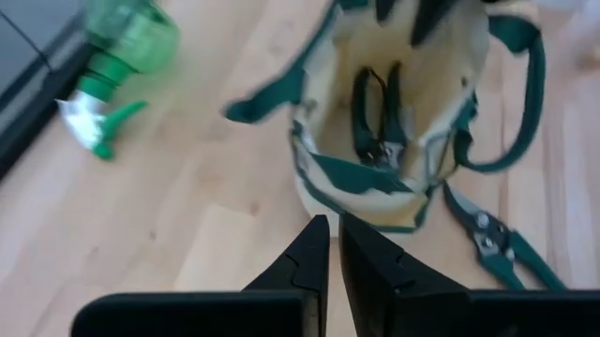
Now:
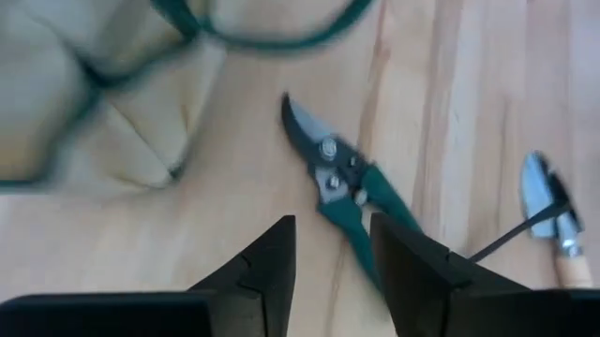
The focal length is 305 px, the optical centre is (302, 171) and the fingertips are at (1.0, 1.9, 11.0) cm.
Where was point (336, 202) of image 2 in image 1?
[492, 256]
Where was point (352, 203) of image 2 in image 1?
[504, 258]
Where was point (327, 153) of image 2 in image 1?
[482, 222]
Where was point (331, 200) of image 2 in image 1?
[488, 255]
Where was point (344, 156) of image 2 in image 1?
[494, 226]
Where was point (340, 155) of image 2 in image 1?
[492, 225]
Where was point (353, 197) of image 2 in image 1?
[504, 254]
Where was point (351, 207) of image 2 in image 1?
[503, 260]
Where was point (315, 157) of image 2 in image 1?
[473, 225]
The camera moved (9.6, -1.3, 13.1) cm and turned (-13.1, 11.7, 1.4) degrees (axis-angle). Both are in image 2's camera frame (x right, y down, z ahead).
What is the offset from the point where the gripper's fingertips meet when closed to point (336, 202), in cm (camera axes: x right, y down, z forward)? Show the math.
In image 1: (492, 256)
Lens distortion: small
Without the rotation = (492, 256) rotated by (13.1, -11.7, -1.4) degrees = (411, 176)
Disparity in x = 411 - 336 = 75 px
Pixels from centre = 411 - 302 = 109 px
Depth = (focal length * move right - pixels from centre * move ahead) / disparity = (305 * 9.6 - 109 * 13.1) / 75 = (2928 - 1427.9) / 75 = 1500.1 / 75 = 20.0 cm
Right of the camera = (x - centre x) * depth / focal length = (336 - 302) * 20.0 / 305 = 2.2 cm
Down from the camera = (y - centre y) * depth / focal length = (202 - 171) * 20.0 / 305 = 2.0 cm
Offset = (right, down, depth) - fingertips = (2.2, 2.0, 20.0) - (1.0, 1.9, 11.0) = (1.2, 0.1, 9.0) cm
Between the fingers? no
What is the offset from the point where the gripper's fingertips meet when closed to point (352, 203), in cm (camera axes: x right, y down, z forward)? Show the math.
In image 1: (504, 258)
Lens distortion: small
Without the rotation = (504, 258) rotated by (13.1, -11.7, -1.4) degrees = (420, 177)
Disparity in x = 420 - 352 = 68 px
Pixels from centre = 420 - 302 = 118 px
Depth = (focal length * move right - pixels from centre * move ahead) / disparity = (305 * 9.6 - 118 * 13.1) / 68 = (2928 - 1545.8) / 68 = 1382.2 / 68 = 20.3 cm
Right of the camera = (x - centre x) * depth / focal length = (352 - 302) * 20.3 / 305 = 3.3 cm
Down from the camera = (y - centre y) * depth / focal length = (203 - 171) * 20.3 / 305 = 2.1 cm
Offset = (right, down, depth) - fingertips = (3.3, 2.1, 20.3) - (1.0, 1.9, 11.0) = (2.3, 0.2, 9.3) cm
Between the fingers? no
